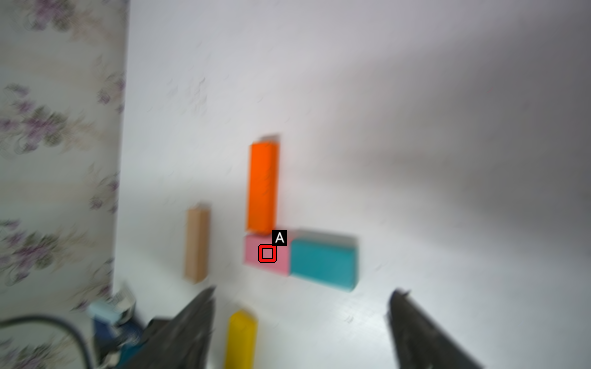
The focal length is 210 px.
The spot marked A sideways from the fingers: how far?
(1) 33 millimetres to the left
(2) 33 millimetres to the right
(1)
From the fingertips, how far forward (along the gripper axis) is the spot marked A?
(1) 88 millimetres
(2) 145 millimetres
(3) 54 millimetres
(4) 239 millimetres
(1)
